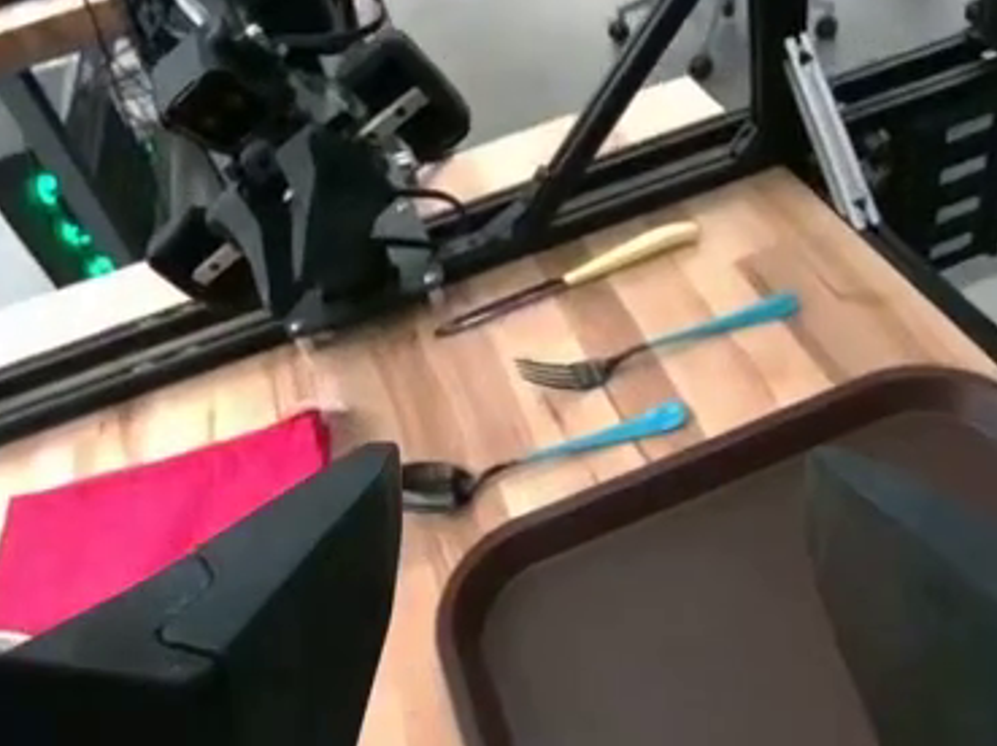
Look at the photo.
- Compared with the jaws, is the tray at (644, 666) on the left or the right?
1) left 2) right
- 2
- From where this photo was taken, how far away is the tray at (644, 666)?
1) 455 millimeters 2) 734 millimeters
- 1
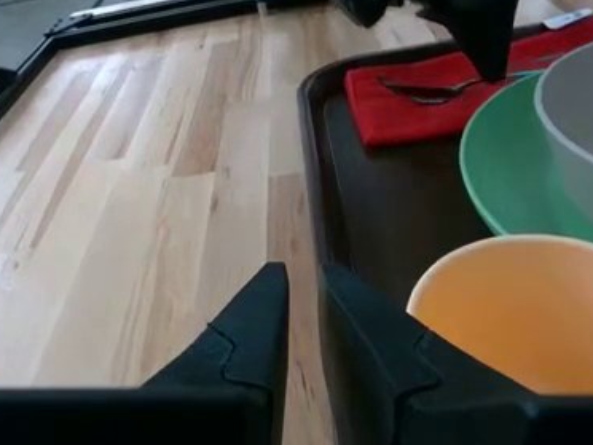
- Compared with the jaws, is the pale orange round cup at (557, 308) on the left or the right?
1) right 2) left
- 1
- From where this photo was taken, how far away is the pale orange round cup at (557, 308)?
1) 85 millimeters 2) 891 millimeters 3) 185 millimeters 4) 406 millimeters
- 3
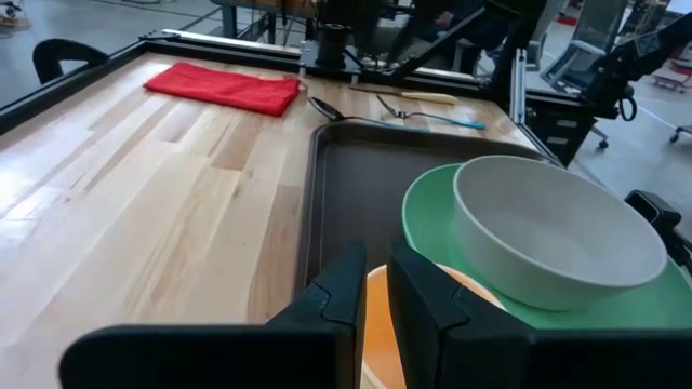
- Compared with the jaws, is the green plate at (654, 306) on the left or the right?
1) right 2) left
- 1
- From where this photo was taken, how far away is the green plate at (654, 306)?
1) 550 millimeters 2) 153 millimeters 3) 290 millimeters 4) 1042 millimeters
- 3
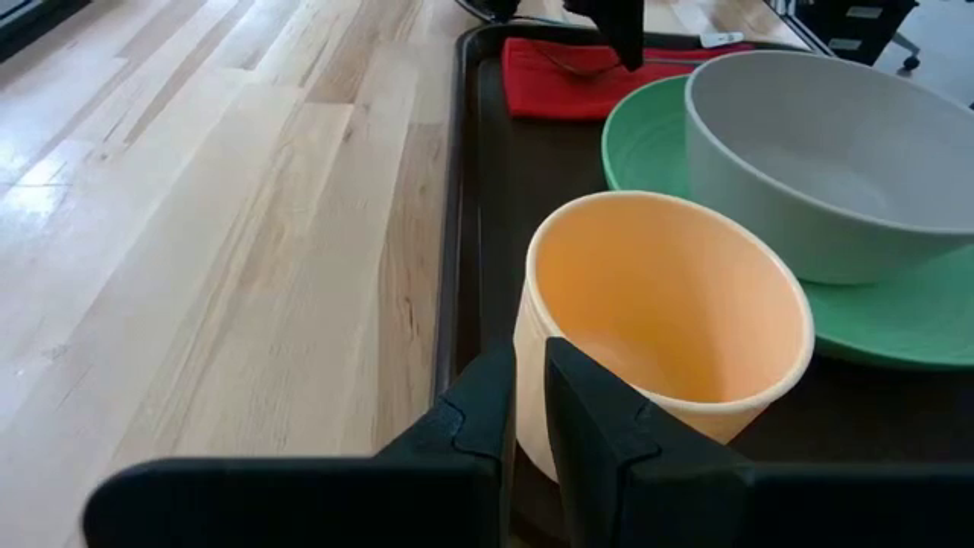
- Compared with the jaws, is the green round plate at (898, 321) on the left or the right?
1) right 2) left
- 1
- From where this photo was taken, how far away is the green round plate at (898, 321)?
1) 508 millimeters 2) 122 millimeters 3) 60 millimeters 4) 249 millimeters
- 4
